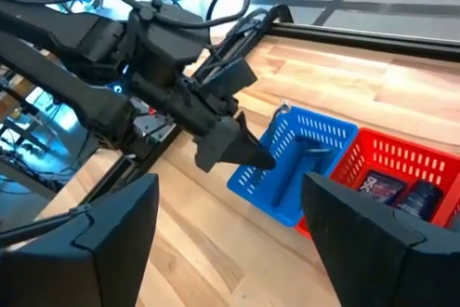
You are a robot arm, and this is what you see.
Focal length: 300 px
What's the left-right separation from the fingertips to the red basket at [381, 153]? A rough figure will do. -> Right 8 in.
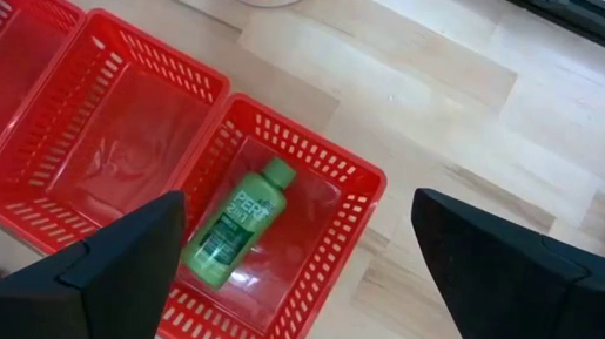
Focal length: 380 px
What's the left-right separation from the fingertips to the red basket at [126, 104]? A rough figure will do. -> Left 5 in.
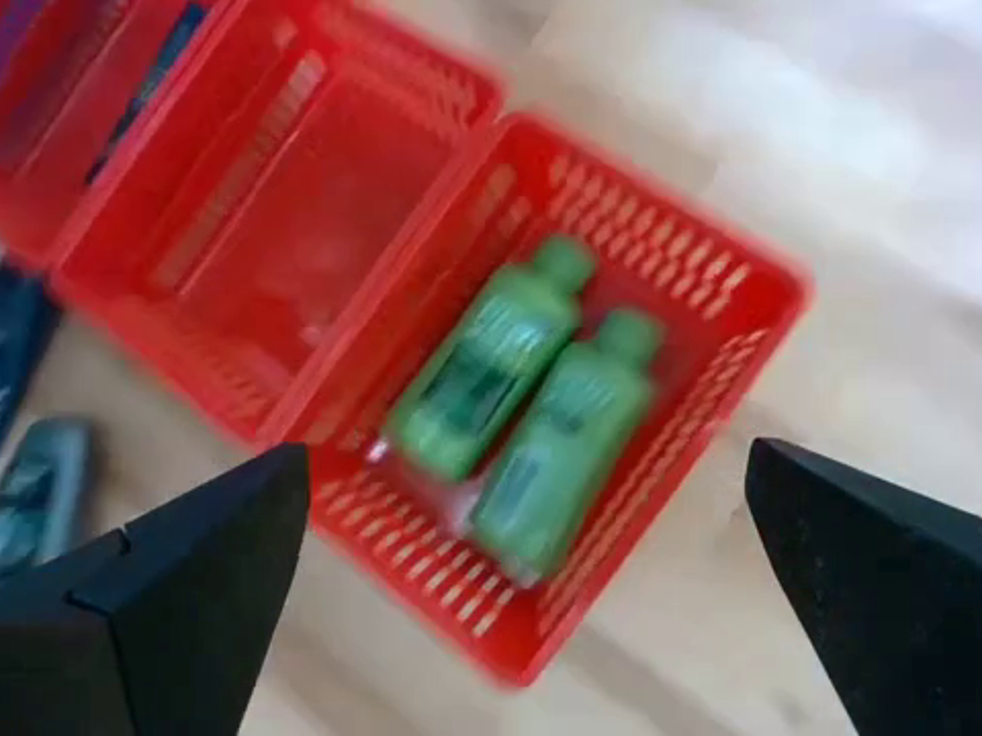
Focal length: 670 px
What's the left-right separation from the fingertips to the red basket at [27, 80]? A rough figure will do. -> Left 9 in.
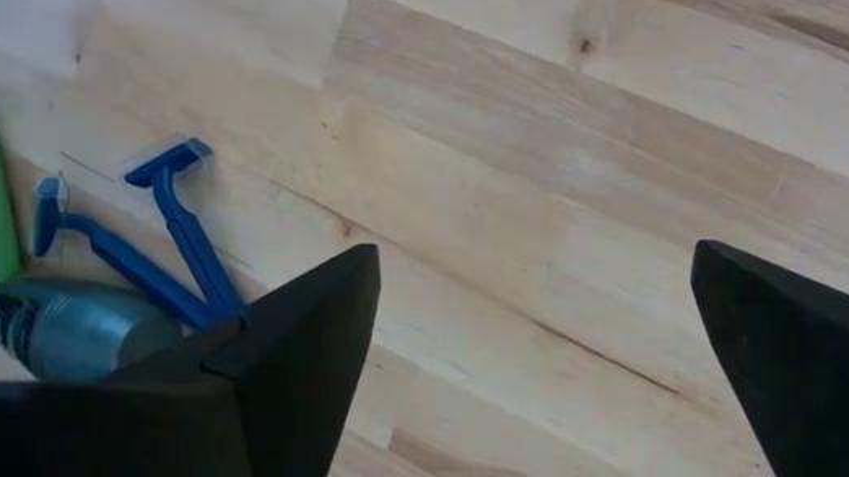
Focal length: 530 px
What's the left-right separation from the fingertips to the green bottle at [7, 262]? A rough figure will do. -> Left 10 in.
